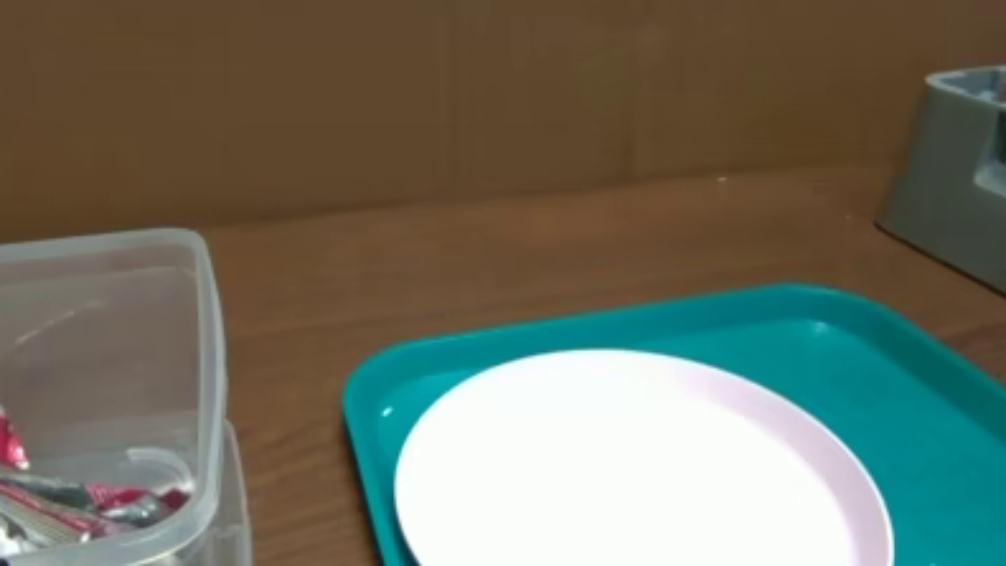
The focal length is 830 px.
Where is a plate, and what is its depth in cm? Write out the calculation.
Pixel: (636, 503)
Edge pixels: (400, 525), (887, 525)
Span in the image = 887 - 400 = 487 px
Real span ≈ 18.1 cm
Depth = focal length × real span / span in the image = 830 × 18.1 / 487 = 30.8 cm
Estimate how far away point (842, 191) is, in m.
0.643
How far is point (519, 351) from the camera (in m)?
0.436
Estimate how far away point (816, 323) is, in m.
0.463
